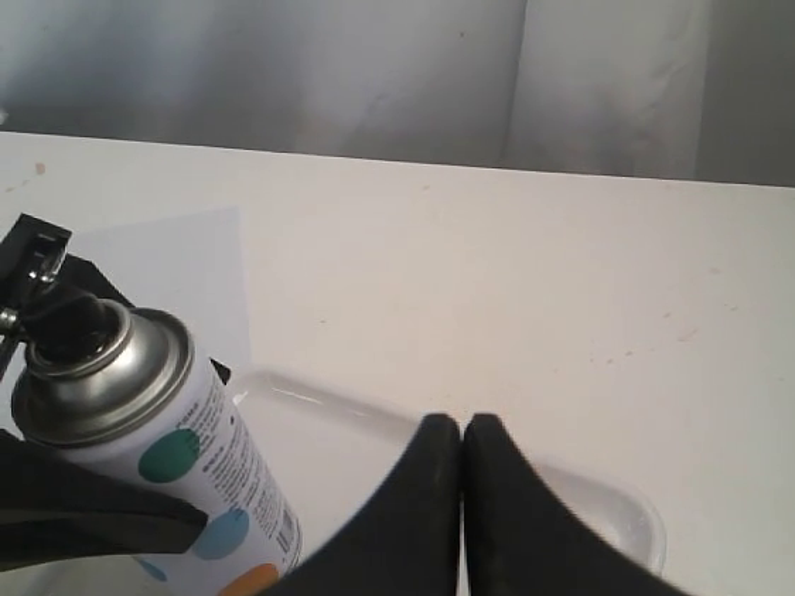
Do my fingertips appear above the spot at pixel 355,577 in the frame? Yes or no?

yes

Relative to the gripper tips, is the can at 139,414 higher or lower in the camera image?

higher

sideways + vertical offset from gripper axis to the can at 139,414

3.5 inches to the left, 0.9 inches down

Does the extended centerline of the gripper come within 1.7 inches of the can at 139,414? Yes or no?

no

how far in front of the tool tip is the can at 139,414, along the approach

3.0 inches

